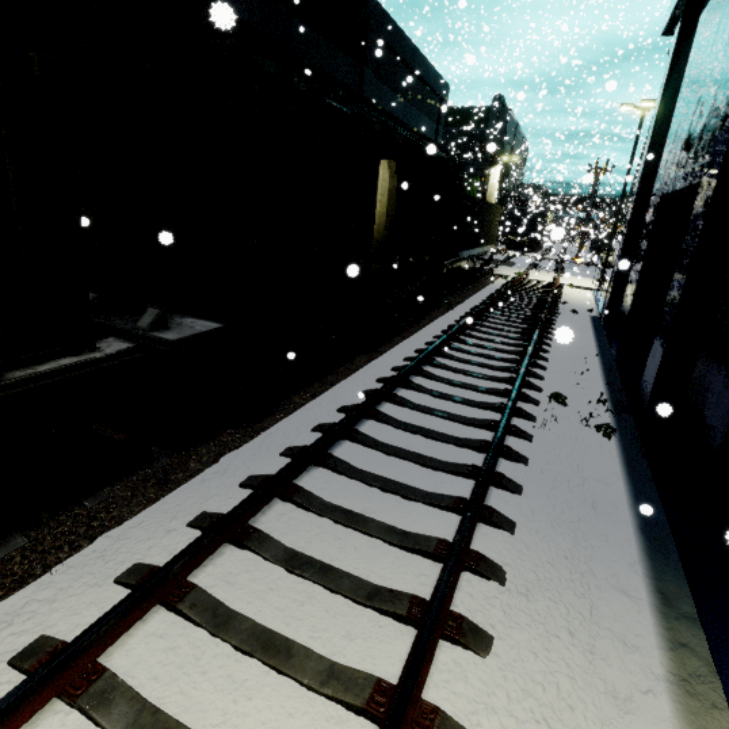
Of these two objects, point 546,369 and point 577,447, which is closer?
point 577,447

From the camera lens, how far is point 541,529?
487 cm

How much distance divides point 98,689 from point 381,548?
2371 mm

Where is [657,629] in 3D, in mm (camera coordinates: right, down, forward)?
(2655, 2380, 3867)

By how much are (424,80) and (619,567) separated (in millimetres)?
25128

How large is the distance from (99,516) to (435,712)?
371cm

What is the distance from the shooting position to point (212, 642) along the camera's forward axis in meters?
3.42

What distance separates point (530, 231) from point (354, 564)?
50108 mm

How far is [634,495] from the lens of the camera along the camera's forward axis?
5776mm

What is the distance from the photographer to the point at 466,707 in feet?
10.1

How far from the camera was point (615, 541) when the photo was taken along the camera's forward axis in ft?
16.1

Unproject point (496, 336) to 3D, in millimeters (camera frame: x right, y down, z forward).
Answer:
(3907, -842, 12482)

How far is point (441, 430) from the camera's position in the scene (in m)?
6.85

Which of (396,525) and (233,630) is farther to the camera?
(396,525)

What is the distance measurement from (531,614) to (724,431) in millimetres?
3772

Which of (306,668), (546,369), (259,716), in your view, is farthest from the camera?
(546,369)

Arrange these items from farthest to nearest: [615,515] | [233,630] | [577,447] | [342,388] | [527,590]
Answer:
[342,388] → [577,447] → [615,515] → [527,590] → [233,630]

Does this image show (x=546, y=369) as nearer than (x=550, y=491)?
No

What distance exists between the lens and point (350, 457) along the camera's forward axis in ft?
19.4

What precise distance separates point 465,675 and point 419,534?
1384mm

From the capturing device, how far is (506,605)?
387 cm

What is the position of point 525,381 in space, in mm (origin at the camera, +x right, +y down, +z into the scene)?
(3324, 329, 8757)

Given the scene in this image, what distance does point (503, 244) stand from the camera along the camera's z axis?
62202mm
